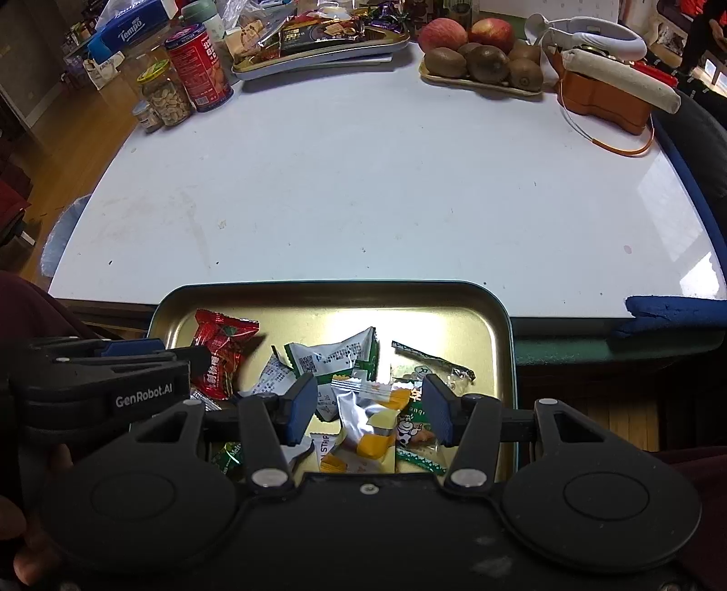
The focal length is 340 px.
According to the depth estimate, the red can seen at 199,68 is 405 millimeters from the camera.
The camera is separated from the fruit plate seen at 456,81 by 407 millimeters.
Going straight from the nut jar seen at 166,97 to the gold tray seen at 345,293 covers 496 millimeters.
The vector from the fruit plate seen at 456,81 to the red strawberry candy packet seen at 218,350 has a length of 459 millimeters.
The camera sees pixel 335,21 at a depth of 424 millimeters.
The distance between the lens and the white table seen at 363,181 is 352 millimeters.
